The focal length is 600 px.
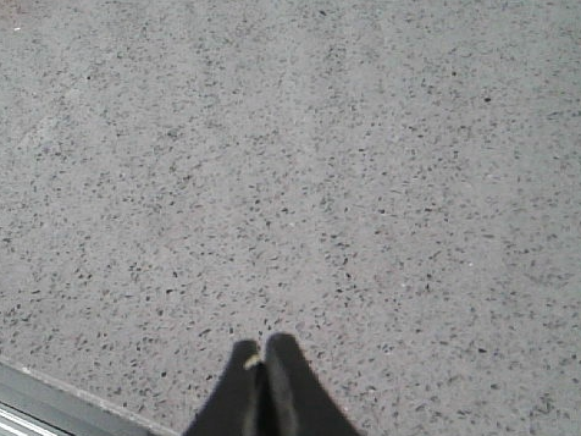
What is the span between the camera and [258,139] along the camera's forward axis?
1.023ft

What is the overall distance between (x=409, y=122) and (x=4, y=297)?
210 mm

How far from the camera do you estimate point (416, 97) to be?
1.044 ft

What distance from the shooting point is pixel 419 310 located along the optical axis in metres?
0.237

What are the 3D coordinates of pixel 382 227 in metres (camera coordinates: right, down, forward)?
(0.041, 0.004, 0.265)

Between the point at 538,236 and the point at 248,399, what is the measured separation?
198 millimetres

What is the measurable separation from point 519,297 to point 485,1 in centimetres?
20.7

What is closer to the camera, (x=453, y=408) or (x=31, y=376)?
(x=453, y=408)

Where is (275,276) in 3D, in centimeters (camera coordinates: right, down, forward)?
(-0.7, 2.5, 25.5)

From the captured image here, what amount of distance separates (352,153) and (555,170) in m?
0.092

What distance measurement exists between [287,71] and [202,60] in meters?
0.056

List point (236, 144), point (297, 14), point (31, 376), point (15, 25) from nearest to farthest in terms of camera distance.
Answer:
1. point (31, 376)
2. point (236, 144)
3. point (297, 14)
4. point (15, 25)

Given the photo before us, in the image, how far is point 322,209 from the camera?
0.906ft

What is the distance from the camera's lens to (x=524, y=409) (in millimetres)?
208

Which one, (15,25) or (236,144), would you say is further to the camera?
(15,25)

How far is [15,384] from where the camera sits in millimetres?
266

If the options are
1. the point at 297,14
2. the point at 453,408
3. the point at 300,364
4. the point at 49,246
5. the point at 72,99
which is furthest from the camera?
the point at 297,14

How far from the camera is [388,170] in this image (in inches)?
11.29

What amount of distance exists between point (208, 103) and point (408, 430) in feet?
0.680

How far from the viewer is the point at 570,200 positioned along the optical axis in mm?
263

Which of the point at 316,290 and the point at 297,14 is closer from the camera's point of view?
the point at 316,290

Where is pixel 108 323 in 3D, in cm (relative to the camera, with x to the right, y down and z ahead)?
(-7.7, 4.4, 25.0)

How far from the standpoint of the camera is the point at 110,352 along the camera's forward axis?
241 mm
